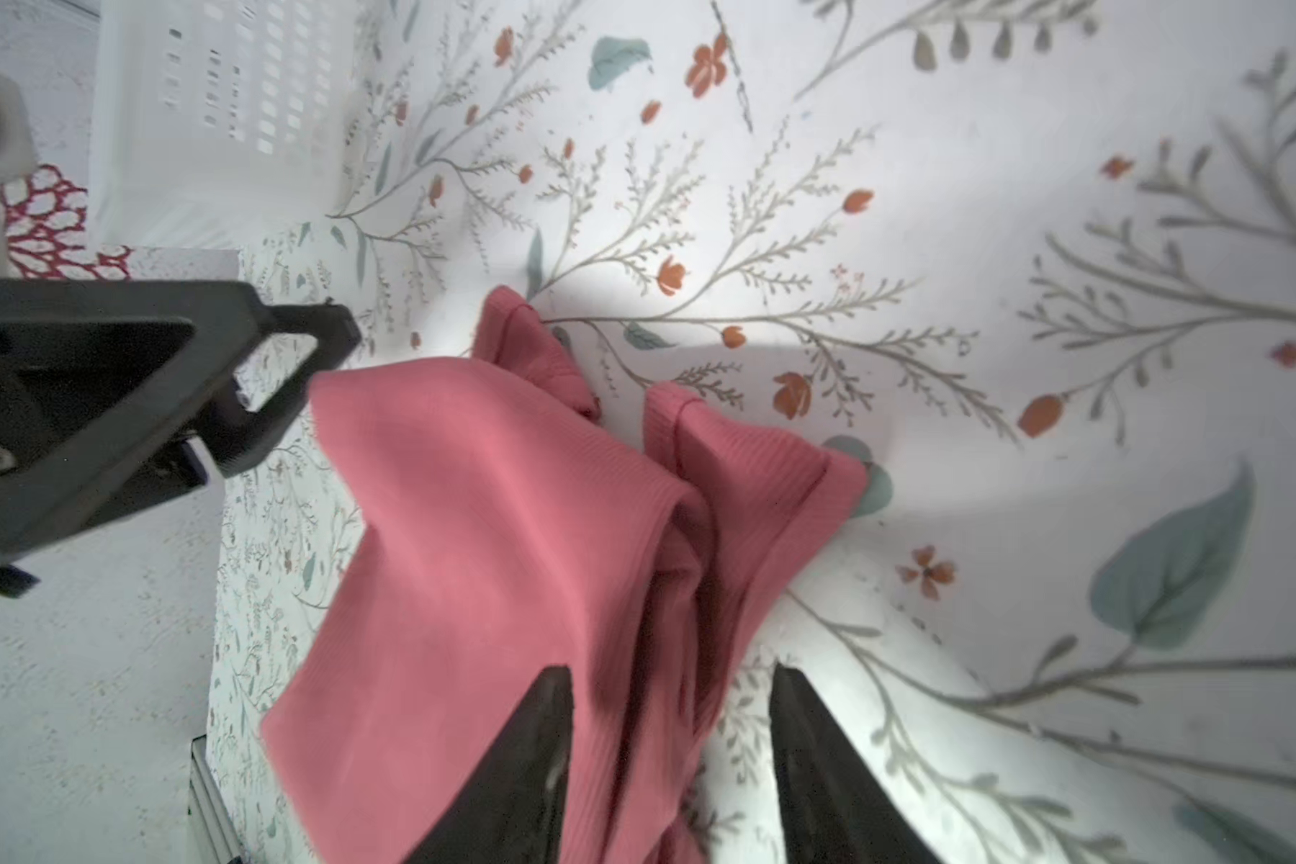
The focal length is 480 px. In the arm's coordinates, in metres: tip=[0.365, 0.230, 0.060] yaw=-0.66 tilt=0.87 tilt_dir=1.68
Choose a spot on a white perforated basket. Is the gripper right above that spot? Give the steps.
White perforated basket: at (222, 79)
Going straight down, the gripper lands at: (742, 655)
Gap right in the image ≈ -0.263 m
Gap up in the image ≈ 0.234 m
Image right, in the arm's axes = (cos(yaw), sin(yaw)) = (cos(-0.66), sin(-0.66)) = (0.790, -0.613)
Image up, in the arm's axes = (-sin(yaw), cos(yaw)) = (0.613, 0.790)
Move = gap right · image right + gap up · image up = -0.263 · (0.790, -0.613) + 0.234 · (0.613, 0.790) = (-0.064, 0.346) m
New position = tip + move = (0.365, 0.230) + (-0.064, 0.346) = (0.301, 0.576) m
Length of the move = √((-0.064)² + 0.346²) = 0.352 m
Lined up (within 0.02 m)? 0.352 ≥ 0.02, so no
